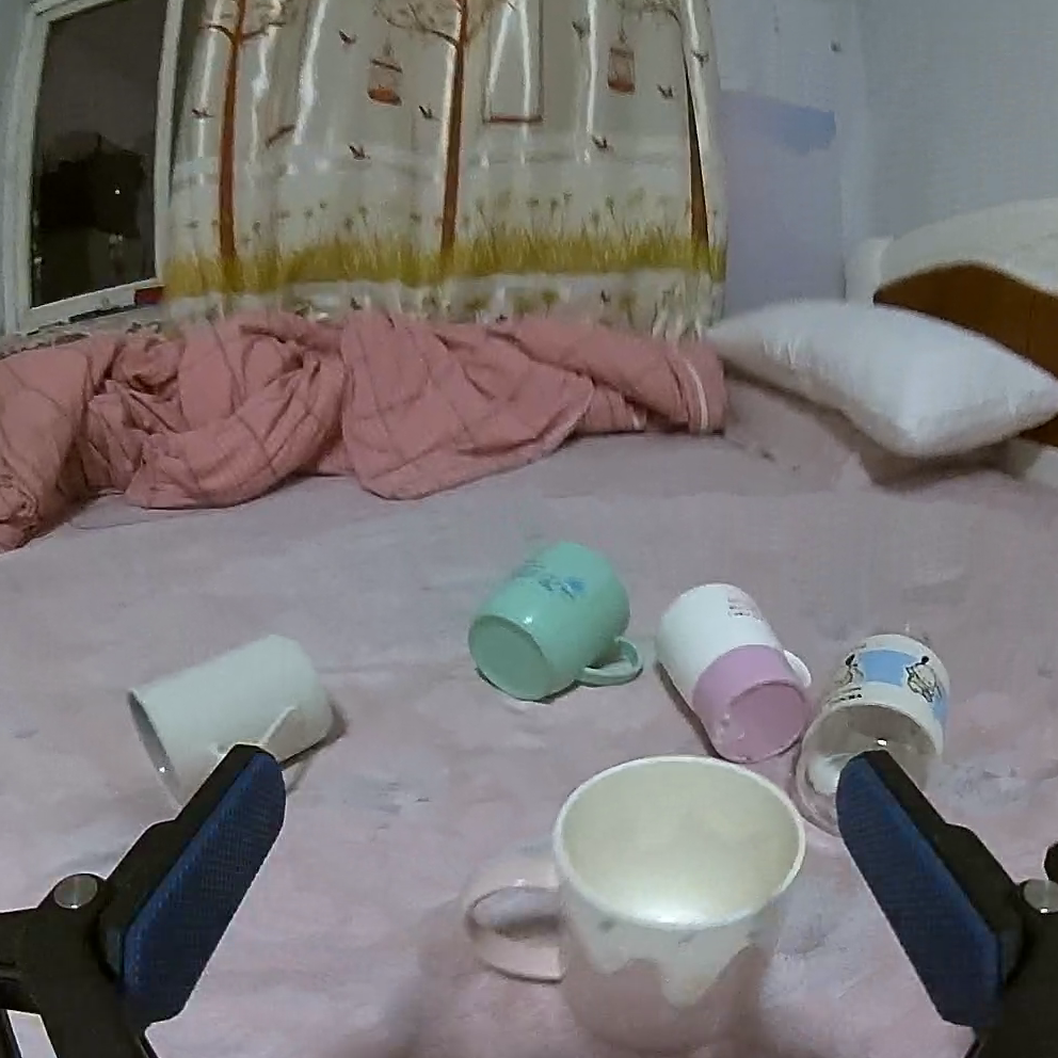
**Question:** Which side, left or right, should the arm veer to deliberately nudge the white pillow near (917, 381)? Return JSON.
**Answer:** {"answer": "right"}

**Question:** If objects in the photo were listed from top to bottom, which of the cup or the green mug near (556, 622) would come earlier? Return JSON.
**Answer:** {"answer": "the green mug"}

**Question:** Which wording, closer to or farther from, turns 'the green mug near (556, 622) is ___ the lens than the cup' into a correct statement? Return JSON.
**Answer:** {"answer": "farther from"}

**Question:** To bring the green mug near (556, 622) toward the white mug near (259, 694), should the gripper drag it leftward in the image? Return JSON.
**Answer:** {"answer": "yes"}

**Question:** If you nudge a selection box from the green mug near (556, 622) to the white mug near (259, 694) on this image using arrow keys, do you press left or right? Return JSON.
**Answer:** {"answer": "left"}

